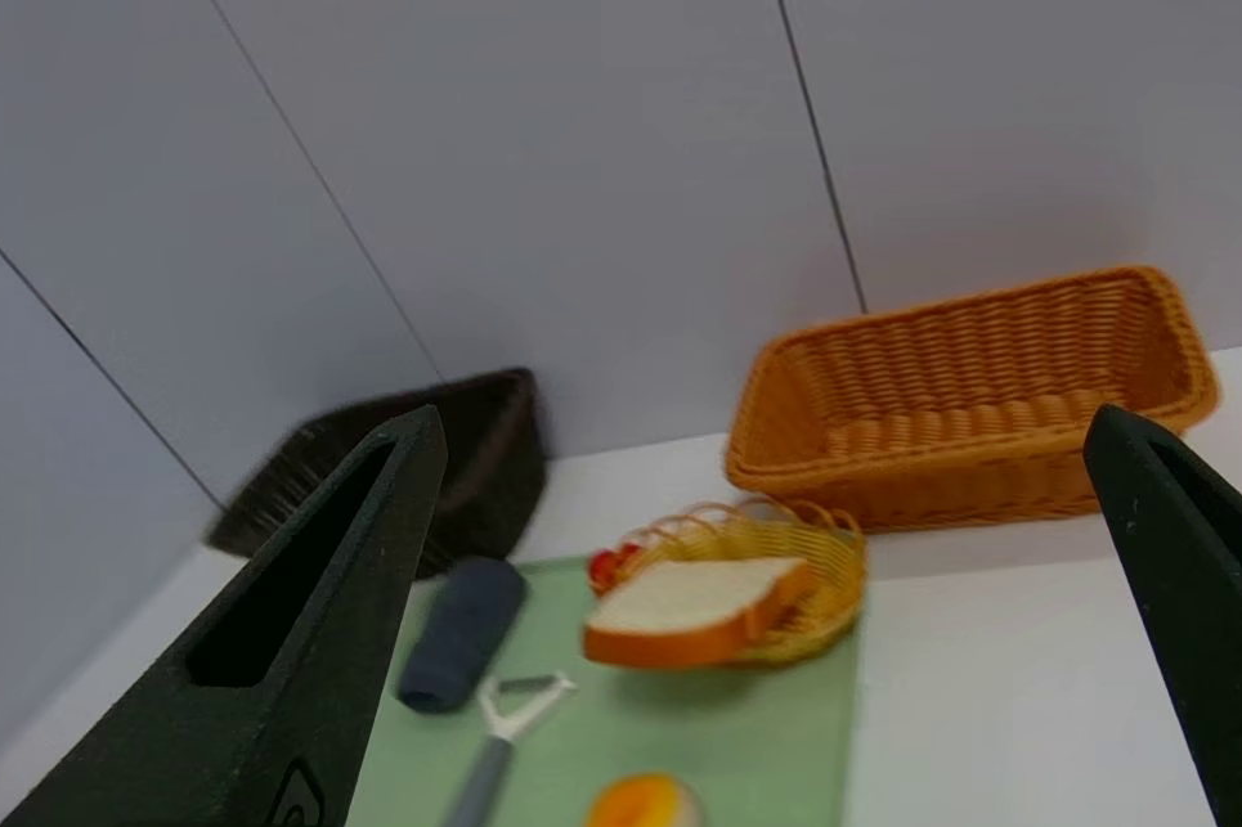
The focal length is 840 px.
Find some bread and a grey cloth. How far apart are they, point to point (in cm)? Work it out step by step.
Bread: at (686, 612), depth ≈ 46.3 cm
Grey cloth: at (480, 599), depth ≈ 60.7 cm
Offset in the image plane ≈ 15.1 cm
Depth offset = 60.7 − 46.3 = 14.4 cm
Total distance = √(offset in the image plane² + depth offset²) = √(15.1² + 14.4²) = 20.9 cm
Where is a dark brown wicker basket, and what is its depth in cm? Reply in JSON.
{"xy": [492, 490], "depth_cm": 67.7}
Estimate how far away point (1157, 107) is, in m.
0.510
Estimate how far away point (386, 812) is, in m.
0.530
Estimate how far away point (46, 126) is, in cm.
70.7
